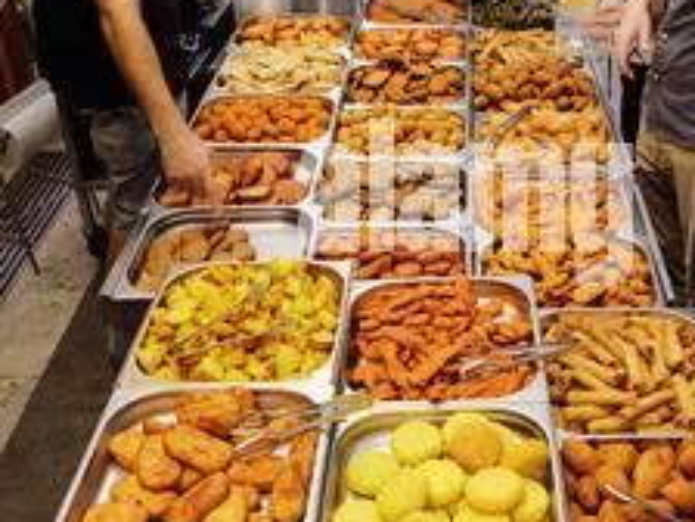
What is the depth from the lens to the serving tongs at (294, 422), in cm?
206.8
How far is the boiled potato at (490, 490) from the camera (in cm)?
187.3
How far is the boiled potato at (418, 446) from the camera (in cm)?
200.2
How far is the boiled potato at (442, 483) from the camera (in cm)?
191.4
